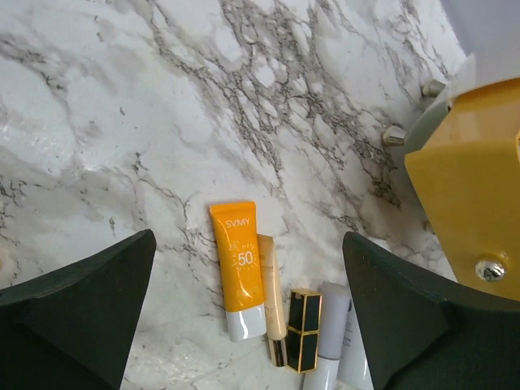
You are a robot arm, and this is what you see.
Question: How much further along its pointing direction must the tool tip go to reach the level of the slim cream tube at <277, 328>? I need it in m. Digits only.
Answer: 0.014

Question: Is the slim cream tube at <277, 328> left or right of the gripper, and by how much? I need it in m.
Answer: right 0.020

